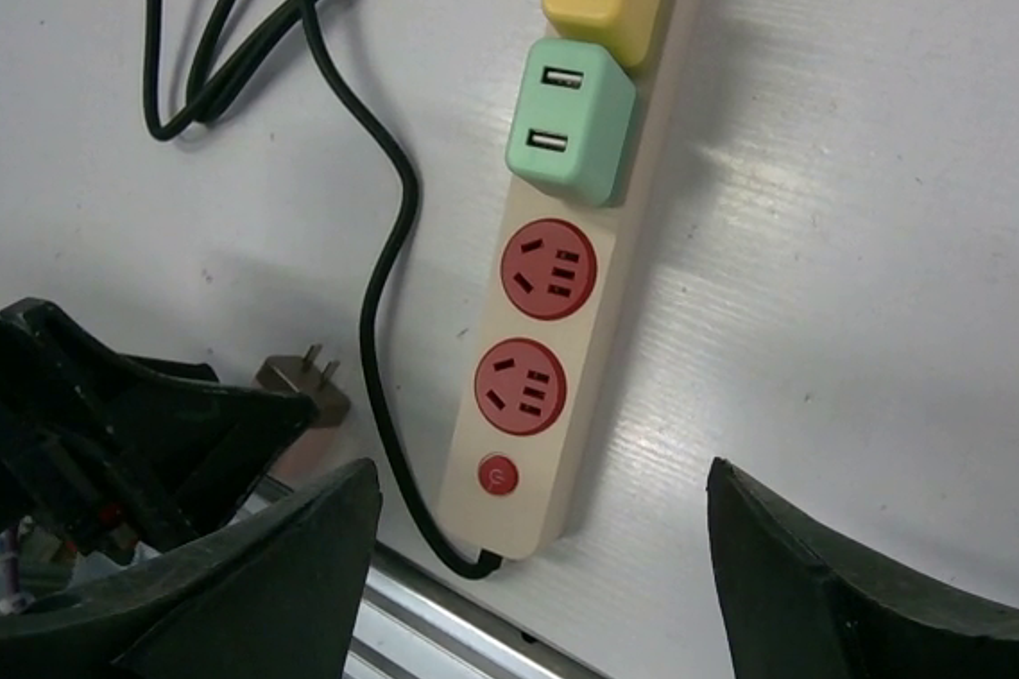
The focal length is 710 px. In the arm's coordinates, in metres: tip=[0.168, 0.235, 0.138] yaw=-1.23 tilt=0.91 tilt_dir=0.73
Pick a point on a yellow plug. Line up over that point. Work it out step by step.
Yellow plug: at (607, 4)
Going straight down, the gripper lands at: (706, 420)
Gap right in the picture ≈ -0.008 m
Gap up in the picture ≈ 0.123 m
Picture right, in the arm's axes = (cos(yaw), sin(yaw)) = (cos(-1.23), sin(-1.23)) = (0.334, -0.942)
Picture up, in the arm's axes = (-sin(yaw), cos(yaw)) = (0.942, 0.334)
Move = gap right × picture right + gap up × picture up = -0.008 × (0.334, -0.942) + 0.123 × (0.942, 0.334) = (0.113, 0.049) m
Target = tip + move = (0.168, 0.235) + (0.113, 0.049) = (0.281, 0.284) m
Length of the move = √(0.113² + 0.049²) = 0.123 m
Lined up before moving (within 0.02 m)? 0.123 ≥ 0.02, so no
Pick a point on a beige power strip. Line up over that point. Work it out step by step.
Beige power strip: at (507, 484)
Going straight down, the gripper lands at: (706, 420)
Gap right in the picture ≈ -0.068 m
Gap up in the picture ≈ -0.025 m
Picture right, in the arm's axes = (cos(yaw), sin(yaw)) = (cos(-1.23), sin(-1.23)) = (0.334, -0.942)
Picture up, in the arm's axes = (-sin(yaw), cos(yaw)) = (0.942, 0.334)
Move = gap right × picture right + gap up × picture up = -0.068 × (0.334, -0.942) + (-0.025) × (0.942, 0.334) = (-0.046, 0.056) m
Target = tip + move = (0.168, 0.235) + (-0.046, 0.056) = (0.122, 0.291) m
Length of the move = √((-0.046)² + 0.056²) = 0.072 m
Lined up before moving (within 0.02 m)? 0.072 ≥ 0.02, so no
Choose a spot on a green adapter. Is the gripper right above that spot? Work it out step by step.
Green adapter: at (572, 126)
Going straight down, the gripper lands at: (706, 420)
Gap right in the picture ≈ -0.020 m
Gap up in the picture ≈ 0.091 m
Picture right, in the arm's axes = (cos(yaw), sin(yaw)) = (cos(-1.23), sin(-1.23)) = (0.334, -0.942)
Picture up, in the arm's axes = (-sin(yaw), cos(yaw)) = (0.942, 0.334)
Move = gap right × picture right + gap up × picture up = -0.020 × (0.334, -0.942) + 0.091 × (0.942, 0.334) = (0.079, 0.049) m
Target = tip + move = (0.168, 0.235) + (0.079, 0.049) = (0.247, 0.284) m
Length of the move = √(0.079² + 0.049²) = 0.093 m
Lined up (within 0.02 m)? 0.093 ≥ 0.02, so no
